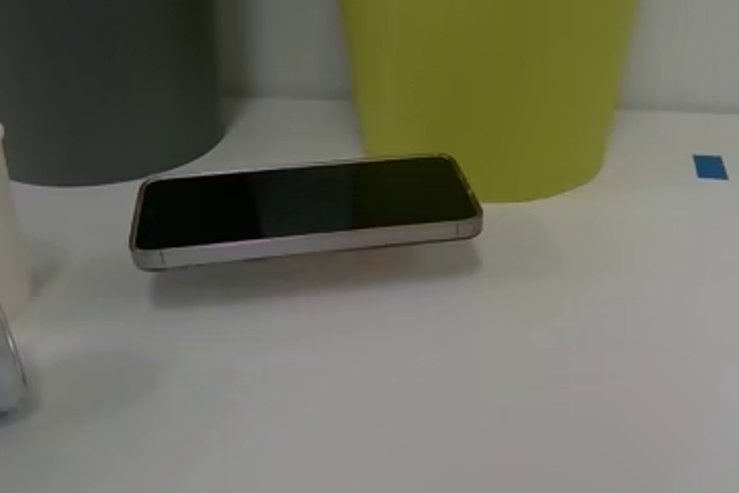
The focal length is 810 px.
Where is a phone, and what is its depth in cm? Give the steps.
Position in the image: (168, 223)
Endpoints: (133, 227), (469, 192)
Apparent size = √((469 - 133)² + (227 - 192)²) = 338 px
True size ≈ 16.0 cm
Distance = focal length × true size / apparent size = 810 × 16.0 / 338 = 38.3 cm
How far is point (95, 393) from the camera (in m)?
0.331
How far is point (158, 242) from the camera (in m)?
0.357
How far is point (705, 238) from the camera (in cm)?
44.1
